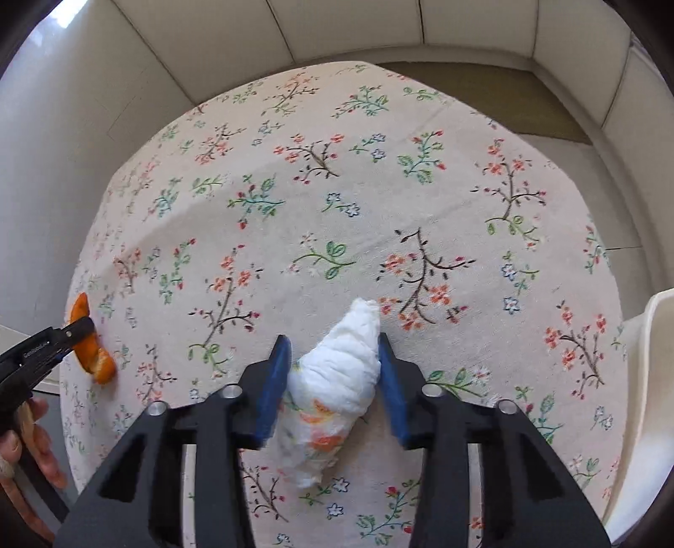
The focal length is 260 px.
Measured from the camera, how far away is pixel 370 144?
0.536ft

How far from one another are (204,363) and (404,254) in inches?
5.39

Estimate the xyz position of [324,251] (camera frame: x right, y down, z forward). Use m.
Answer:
(-0.004, -0.016, 0.146)

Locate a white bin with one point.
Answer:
[649, 379]

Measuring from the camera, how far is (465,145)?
5.79 inches

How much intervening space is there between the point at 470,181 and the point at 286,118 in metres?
0.160

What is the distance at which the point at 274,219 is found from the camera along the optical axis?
0.161 meters

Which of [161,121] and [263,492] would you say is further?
[161,121]

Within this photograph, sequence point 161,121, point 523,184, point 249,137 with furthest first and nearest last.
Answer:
point 161,121 → point 249,137 → point 523,184

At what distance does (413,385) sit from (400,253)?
74mm

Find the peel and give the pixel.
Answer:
(90,354)

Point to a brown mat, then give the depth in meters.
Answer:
(484, 92), 0.487 meters

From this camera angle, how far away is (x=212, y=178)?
0.188 m

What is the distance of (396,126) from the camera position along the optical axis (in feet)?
0.541

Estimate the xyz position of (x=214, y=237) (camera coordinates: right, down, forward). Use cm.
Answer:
(-8.5, -3.0, 17.1)

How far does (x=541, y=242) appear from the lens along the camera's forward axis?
0.115 meters

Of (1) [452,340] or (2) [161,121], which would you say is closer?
(1) [452,340]

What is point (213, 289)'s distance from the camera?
159 mm

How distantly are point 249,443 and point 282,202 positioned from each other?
0.461 feet

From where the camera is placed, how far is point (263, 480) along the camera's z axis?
11.1cm

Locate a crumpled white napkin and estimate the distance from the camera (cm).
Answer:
(337, 379), 9.7 cm
